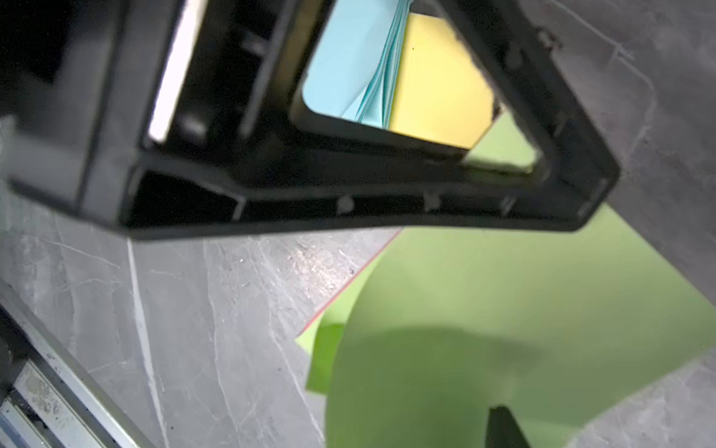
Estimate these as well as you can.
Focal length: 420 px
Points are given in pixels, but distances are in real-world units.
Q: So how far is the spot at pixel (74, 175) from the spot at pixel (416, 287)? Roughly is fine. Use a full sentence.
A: A straight line from the spot at pixel (74, 175) to the spot at pixel (416, 287) would be 6 centimeters long.
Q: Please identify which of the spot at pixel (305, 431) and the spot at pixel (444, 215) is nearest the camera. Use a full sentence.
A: Measured from the camera, the closer of the spot at pixel (305, 431) and the spot at pixel (444, 215) is the spot at pixel (444, 215).
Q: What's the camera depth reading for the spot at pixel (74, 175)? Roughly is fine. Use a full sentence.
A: The spot at pixel (74, 175) has a depth from the camera of 6 centimeters.
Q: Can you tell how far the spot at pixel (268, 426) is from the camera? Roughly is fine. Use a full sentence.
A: The depth of the spot at pixel (268, 426) is 25 centimeters.
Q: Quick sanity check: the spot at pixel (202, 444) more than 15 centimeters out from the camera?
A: Yes.
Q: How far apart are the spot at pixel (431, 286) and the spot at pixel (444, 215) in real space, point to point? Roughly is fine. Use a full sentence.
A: The spot at pixel (431, 286) and the spot at pixel (444, 215) sit about 2 centimeters from each other.
